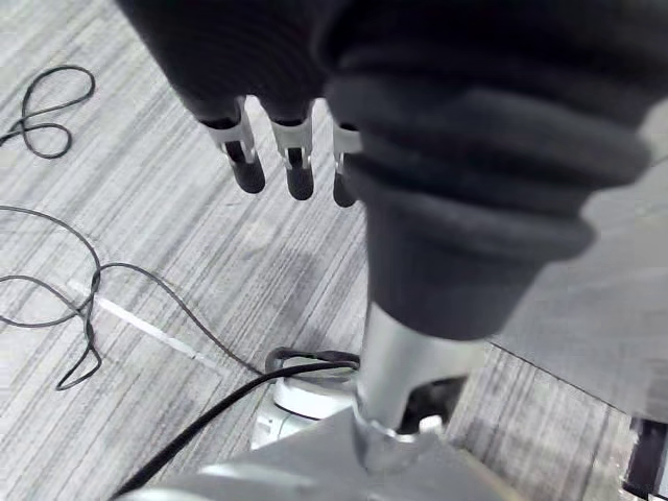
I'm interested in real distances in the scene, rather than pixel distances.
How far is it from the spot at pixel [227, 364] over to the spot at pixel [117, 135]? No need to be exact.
51cm.
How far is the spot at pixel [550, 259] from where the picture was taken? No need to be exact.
6cm.
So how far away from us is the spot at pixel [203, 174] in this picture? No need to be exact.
62cm.
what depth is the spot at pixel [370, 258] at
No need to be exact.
8cm.
